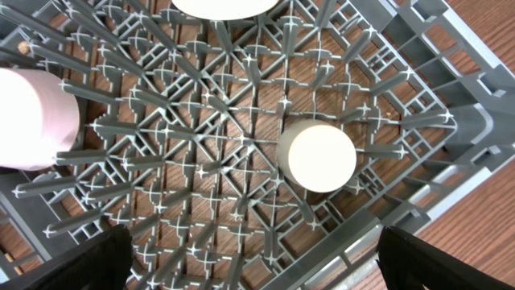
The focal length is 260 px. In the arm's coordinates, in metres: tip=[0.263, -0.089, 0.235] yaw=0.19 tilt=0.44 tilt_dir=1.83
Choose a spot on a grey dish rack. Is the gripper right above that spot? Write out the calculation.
Grey dish rack: pixel (459, 104)
Spot straight below the gripper: (261, 173)
Gap right in the image ≈ 0.229 m
Gap up in the image ≈ 0.084 m
Image right, in the arm's axes = (cos(yaw), sin(yaw)) = (cos(0.19), sin(0.19)) = (0.982, 0.189)
Image up, in the arm's axes = (-sin(yaw), cos(yaw)) = (-0.189, 0.982)
Move = gap right × image right + gap up × image up = 0.229 × (0.982, 0.189) + 0.084 × (-0.189, 0.982) = (0.209, 0.126) m
New position = tip + move = (0.263, -0.089) + (0.209, 0.126) = (0.472, 0.037) m
Length of the move = √(0.209² + 0.126²) = 0.244 m
Lined up (within 0.02 m)? 0.244 ≥ 0.02, so no
